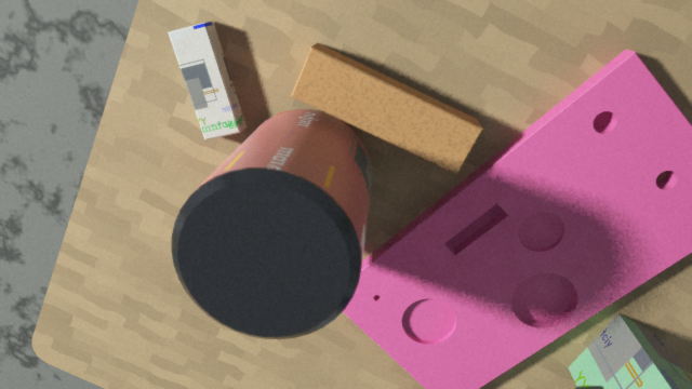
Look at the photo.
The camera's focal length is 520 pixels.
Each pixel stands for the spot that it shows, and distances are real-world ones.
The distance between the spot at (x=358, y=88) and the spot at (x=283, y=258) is 10.2 centimetres.
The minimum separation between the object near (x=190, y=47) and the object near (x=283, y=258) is 0.5 centimetres.
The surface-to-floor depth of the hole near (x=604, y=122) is 0.9 centimetres.
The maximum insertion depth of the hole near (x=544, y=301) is 0.8 centimetres.
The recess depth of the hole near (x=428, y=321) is 0.4 centimetres.
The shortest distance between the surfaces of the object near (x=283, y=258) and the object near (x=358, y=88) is 0.4 centimetres.
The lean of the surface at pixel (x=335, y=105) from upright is 90°.
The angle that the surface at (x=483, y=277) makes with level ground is 0°.
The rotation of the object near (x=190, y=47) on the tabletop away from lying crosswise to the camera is 76°.
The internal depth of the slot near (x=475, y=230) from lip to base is 0.9 centimetres.
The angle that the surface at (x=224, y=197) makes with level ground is 0°.
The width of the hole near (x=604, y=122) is 1.2 centimetres.
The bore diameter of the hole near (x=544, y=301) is 3.7 centimetres.
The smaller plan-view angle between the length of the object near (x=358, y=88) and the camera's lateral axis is 25°.
